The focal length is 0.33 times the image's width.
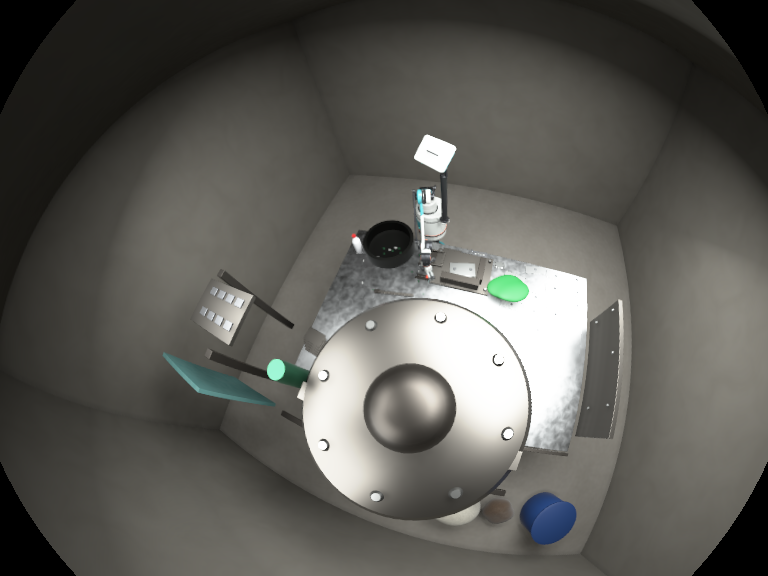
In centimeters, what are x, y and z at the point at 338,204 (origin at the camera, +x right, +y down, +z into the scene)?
(-76.5, -140.3, 406.7)

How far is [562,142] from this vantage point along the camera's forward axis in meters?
2.336

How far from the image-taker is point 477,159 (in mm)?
3207

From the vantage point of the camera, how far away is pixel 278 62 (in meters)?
2.064

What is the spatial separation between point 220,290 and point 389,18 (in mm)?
3269

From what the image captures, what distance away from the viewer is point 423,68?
224.0 centimetres

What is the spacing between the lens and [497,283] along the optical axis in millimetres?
1888

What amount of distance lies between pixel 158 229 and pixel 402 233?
233.0cm

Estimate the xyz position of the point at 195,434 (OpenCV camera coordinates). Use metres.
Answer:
(-2.216, 1.722, 2.050)

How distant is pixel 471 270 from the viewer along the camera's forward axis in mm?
2041

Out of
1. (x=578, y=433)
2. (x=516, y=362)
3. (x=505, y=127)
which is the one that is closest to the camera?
(x=516, y=362)

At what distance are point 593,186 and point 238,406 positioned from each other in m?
5.842

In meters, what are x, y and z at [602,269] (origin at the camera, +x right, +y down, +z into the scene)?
(3.066, -0.260, 2.631)

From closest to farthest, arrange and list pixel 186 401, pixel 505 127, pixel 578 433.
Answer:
pixel 578 433
pixel 186 401
pixel 505 127

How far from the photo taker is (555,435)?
1.333 meters

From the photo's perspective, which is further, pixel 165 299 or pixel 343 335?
pixel 165 299

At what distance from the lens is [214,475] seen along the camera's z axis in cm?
152.4

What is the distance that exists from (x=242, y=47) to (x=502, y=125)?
326.4 centimetres

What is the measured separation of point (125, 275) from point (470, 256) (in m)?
3.059

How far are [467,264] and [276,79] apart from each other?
3.117 m

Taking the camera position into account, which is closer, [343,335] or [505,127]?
[343,335]

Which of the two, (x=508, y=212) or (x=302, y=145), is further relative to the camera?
(x=508, y=212)

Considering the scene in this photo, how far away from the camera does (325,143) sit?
11.509 feet
